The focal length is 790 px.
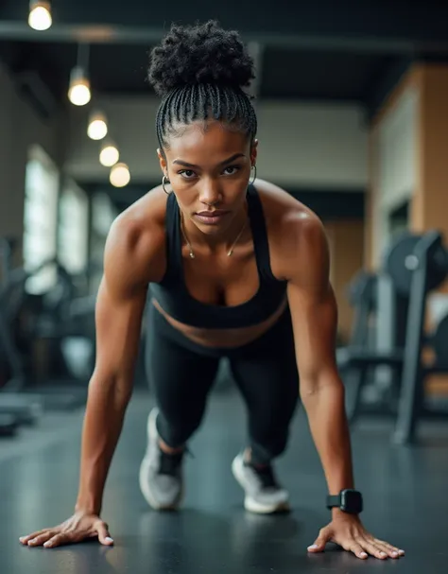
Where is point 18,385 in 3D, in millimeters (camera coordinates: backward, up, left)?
(-5496, -681, 1425)

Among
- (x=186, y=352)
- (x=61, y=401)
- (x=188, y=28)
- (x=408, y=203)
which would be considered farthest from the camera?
(x=408, y=203)

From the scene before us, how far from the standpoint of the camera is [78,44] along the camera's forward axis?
25.8 feet

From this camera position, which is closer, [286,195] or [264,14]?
[286,195]

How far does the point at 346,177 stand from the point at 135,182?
102 inches

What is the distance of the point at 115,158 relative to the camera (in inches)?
277

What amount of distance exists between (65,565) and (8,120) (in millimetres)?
6292

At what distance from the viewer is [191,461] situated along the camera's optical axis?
299cm

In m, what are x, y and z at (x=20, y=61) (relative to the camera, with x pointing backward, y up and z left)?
(-7.59, 2.15, 1.95)

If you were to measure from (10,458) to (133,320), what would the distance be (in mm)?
1664

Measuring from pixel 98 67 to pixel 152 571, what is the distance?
25.4 feet

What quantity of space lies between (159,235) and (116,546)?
647 millimetres

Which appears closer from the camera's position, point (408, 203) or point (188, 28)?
point (188, 28)

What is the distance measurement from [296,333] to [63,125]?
8463mm

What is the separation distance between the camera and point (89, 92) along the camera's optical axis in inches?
211

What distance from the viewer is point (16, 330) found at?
21.9 ft

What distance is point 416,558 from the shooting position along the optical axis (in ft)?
5.16

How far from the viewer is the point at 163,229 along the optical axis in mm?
1633

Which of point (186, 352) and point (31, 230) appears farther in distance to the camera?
point (31, 230)

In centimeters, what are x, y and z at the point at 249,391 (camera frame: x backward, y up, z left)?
(-197, -26, -6)

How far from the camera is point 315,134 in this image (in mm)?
9672

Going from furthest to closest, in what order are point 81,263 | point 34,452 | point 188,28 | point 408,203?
point 81,263 > point 408,203 > point 34,452 > point 188,28

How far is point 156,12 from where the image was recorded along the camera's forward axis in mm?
5402
